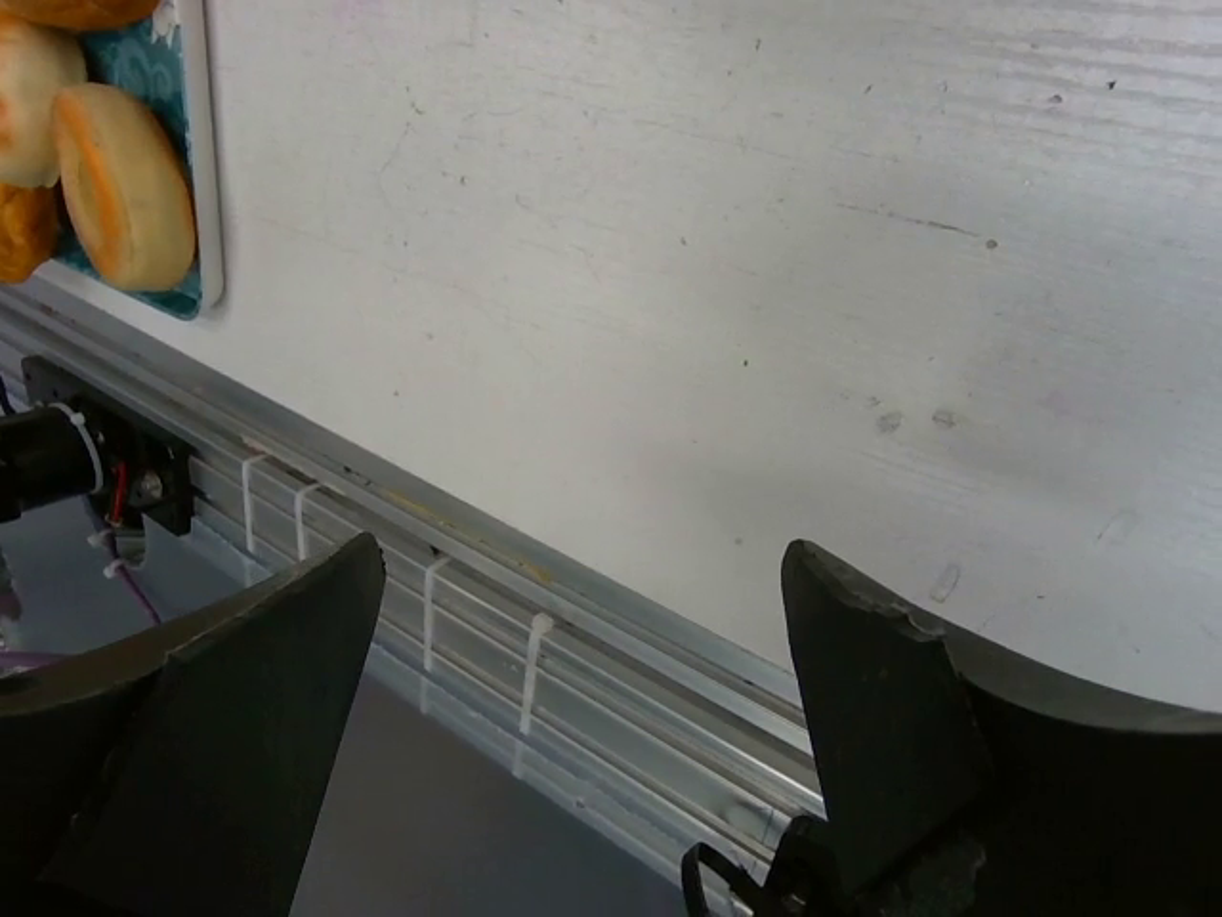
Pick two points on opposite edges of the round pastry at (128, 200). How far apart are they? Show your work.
Real size ≈ 9.1 cm
Edges: (100, 85), (151, 290)
Apparent size = √((151 - 100)² + (290 - 85)²) = 211 px
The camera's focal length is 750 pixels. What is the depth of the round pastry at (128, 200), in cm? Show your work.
Distance = focal length × real size / apparent size = 750 × 9.1 / 211 = 32.3 cm
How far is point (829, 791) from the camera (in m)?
0.12
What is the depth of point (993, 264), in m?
0.19
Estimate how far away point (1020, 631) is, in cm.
21.9
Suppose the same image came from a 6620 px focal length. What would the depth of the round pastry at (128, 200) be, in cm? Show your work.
Distance = focal length × real size / apparent size = 6620 × 9.1 / 211 = 285.5 cm
